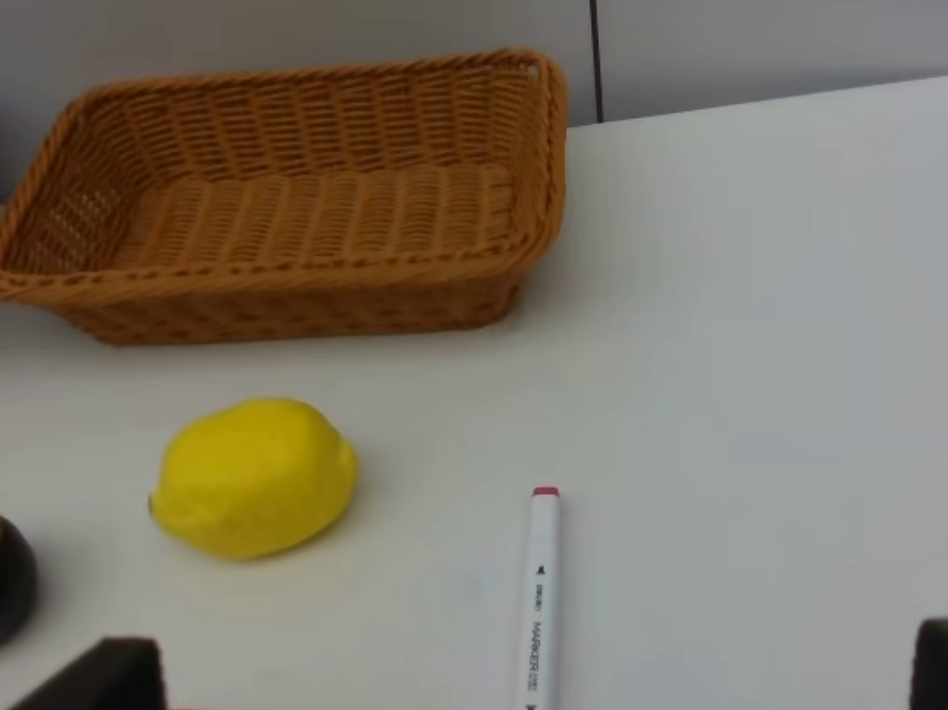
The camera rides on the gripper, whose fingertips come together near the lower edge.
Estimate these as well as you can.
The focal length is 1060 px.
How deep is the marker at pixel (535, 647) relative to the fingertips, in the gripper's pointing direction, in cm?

about 24.9 centimeters

